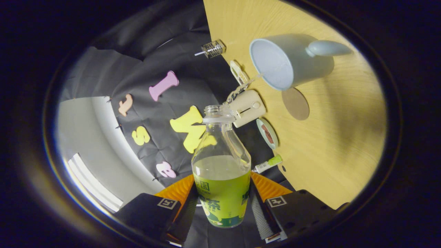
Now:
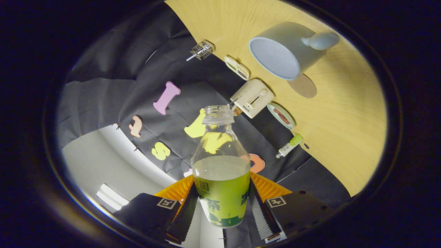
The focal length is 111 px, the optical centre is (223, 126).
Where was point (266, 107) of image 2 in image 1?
[254, 121]
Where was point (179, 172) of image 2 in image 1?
[152, 162]
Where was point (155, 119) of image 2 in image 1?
[146, 103]
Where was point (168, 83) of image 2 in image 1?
[170, 72]
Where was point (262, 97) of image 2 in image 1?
[253, 109]
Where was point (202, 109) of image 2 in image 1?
[193, 106]
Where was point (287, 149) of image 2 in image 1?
[263, 167]
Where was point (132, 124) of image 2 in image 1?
[123, 102]
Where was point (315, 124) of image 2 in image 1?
[297, 148]
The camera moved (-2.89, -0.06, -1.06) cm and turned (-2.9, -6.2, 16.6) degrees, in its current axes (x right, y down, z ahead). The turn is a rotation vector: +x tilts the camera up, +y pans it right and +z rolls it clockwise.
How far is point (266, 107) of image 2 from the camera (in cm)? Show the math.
Same point in image 1: (254, 121)
Lens distortion: small
With the camera's turn undone = (254, 121) rotated by (2.9, 6.2, -16.6) degrees = (264, 104)
Shift in y = 104 - 107 = -3 px, too small to triangulate
Depth by eye ≈ 72.6 cm
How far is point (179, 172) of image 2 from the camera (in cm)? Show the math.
Same point in image 1: (152, 162)
Lens distortion: too large to triangulate
Depth by eye ≈ 95.9 cm
